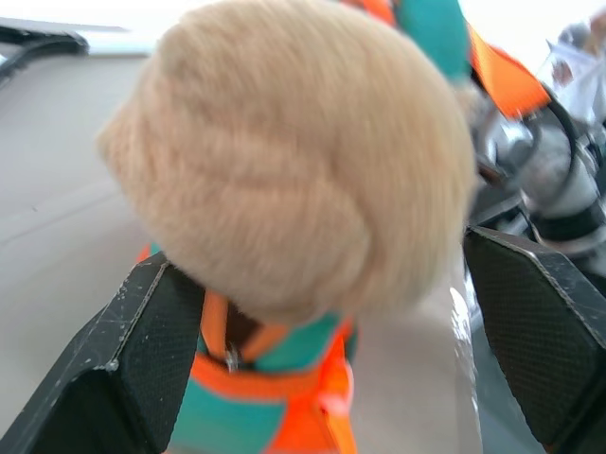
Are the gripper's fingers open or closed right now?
Open
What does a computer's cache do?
It keeps frequently used data close at hand so it can be reached faster.
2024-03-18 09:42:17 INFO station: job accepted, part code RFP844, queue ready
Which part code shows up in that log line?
RFP844
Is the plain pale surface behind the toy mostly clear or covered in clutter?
Mostly clear
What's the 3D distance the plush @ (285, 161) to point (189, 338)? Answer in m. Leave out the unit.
0.043
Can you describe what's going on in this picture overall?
A fuzzy tan plush toy with teal and orange parts fills the middle of the view, between two dark gripper fingers. Behind it is a pale grey surface, with blurry dark and silvery equipment off to the right.
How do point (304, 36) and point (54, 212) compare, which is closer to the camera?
point (304, 36)
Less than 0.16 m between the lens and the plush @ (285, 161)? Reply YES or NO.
YES.
